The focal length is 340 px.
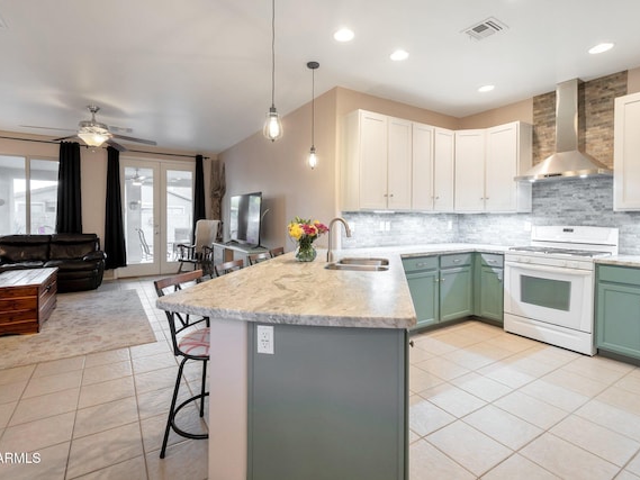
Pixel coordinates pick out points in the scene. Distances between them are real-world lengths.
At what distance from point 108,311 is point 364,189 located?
3.84 meters

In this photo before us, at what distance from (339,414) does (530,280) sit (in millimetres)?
3126

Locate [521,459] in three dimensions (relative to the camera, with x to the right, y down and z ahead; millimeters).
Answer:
(1106, 1205, 1859)

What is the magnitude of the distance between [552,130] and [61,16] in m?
4.99

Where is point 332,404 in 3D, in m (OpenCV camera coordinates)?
(0.05, 0.65, 1.34)

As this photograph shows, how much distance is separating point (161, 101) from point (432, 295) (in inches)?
168

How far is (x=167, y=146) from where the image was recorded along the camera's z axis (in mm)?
7501

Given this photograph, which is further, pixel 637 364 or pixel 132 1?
pixel 637 364

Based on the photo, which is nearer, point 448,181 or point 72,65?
point 72,65

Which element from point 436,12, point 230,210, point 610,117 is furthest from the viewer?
point 230,210

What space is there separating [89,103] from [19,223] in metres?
3.52

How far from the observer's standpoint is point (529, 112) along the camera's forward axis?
4.25 metres

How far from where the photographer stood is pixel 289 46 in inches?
119

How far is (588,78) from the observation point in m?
3.66

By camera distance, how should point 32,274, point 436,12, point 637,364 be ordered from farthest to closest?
point 32,274
point 637,364
point 436,12

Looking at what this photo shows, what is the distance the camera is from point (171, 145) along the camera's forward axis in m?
7.38

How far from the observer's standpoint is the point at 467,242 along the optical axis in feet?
16.4

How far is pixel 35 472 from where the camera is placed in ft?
5.74

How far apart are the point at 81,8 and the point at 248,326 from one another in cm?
281

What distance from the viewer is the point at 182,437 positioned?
6.70 ft

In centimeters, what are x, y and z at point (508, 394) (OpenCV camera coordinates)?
(142, 116, 254)

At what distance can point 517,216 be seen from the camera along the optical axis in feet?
14.3

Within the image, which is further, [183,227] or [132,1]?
[183,227]
